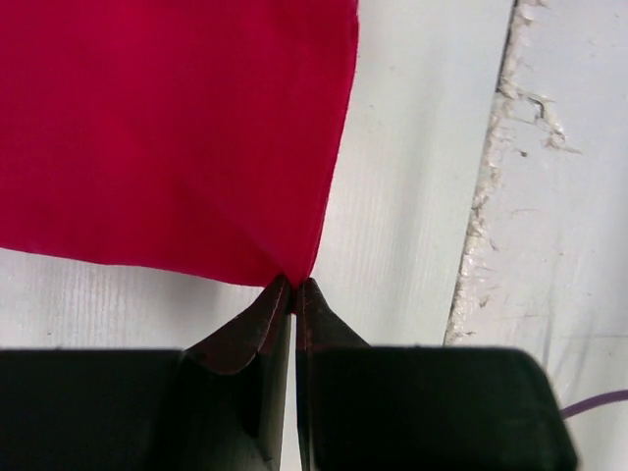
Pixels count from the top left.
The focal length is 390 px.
**In this image, is the surface at (153,222) over 9 cm away from the camera? Return JSON.**
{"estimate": true}

**Depth check: which is nearer the camera, the surface at (321,263) or the surface at (130,71)? Return JSON.**
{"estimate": "surface at (130,71)"}

**I need to know: is the surface at (140,319) nearer the camera than the surface at (511,252) is? Return JSON.**
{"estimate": true}

**Depth of the surface at (92,199) from the viewer? (Unit: centimeters) A rough figure will do. Return JSON.**
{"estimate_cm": 18}

**Tell me the distance from the viewpoint to the surface at (197,325). (Unit: centimeters) A rough figure will do. Return JSON.**
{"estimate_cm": 21}

